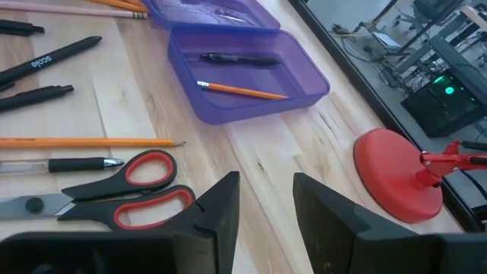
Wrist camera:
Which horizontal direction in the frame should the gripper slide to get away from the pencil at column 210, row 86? right
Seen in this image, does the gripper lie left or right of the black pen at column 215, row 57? right
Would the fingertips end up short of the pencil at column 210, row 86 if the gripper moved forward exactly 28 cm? no
